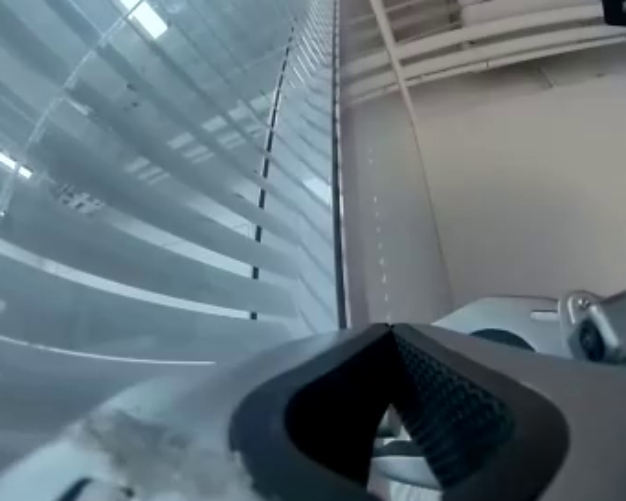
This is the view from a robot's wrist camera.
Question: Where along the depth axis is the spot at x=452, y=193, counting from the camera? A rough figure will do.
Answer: 139 centimetres

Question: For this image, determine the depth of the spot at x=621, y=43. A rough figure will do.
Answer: 93 centimetres

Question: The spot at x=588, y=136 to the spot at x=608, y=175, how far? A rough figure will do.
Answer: 29 centimetres

